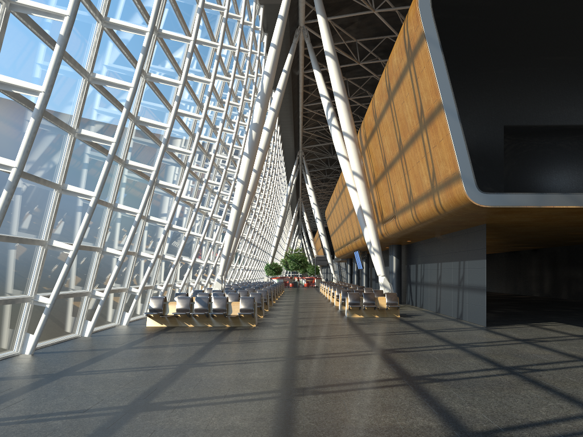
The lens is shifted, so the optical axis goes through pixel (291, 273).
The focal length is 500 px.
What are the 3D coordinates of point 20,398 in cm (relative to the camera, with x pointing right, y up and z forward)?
(-342, -159, 633)

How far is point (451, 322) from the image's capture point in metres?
15.9

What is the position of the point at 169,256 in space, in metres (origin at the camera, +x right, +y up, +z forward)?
(-4.64, 0.63, 19.16)

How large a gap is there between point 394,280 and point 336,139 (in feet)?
25.1

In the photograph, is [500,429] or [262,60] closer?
[500,429]

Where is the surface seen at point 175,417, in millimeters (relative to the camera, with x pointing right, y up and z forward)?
(-1272, -1587, 5512)

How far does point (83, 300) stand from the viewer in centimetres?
1235

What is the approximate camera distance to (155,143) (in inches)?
570

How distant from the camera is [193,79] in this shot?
15.1 metres

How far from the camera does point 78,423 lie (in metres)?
5.30

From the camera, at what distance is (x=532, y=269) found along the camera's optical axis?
34.6 meters

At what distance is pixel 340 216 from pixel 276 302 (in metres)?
12.8

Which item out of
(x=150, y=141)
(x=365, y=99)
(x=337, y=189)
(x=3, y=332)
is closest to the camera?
(x=3, y=332)

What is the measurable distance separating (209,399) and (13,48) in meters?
5.97

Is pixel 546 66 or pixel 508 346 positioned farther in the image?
pixel 546 66

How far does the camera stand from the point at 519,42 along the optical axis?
14.7m

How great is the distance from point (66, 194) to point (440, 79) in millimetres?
8379

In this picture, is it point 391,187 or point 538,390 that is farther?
point 391,187

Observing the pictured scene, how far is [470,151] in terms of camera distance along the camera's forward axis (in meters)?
17.0

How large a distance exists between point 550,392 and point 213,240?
1824 cm

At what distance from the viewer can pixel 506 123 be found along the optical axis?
667 inches

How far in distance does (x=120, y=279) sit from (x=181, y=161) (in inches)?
199

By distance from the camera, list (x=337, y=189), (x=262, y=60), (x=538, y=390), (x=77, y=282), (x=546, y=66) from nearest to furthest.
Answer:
1. (x=538, y=390)
2. (x=77, y=282)
3. (x=546, y=66)
4. (x=262, y=60)
5. (x=337, y=189)
